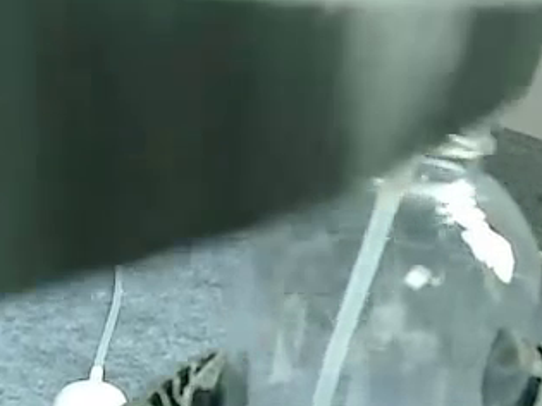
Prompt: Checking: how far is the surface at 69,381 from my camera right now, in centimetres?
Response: ~27.9 cm.

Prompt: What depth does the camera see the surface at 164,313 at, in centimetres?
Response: ~31.1 cm.

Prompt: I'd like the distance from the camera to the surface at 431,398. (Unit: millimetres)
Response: ~102 mm.

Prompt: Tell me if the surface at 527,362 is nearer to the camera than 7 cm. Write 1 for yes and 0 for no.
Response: 0

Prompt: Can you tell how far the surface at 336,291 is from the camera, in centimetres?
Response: ~10.1 cm.

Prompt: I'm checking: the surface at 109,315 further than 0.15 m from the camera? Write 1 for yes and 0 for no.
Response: 1

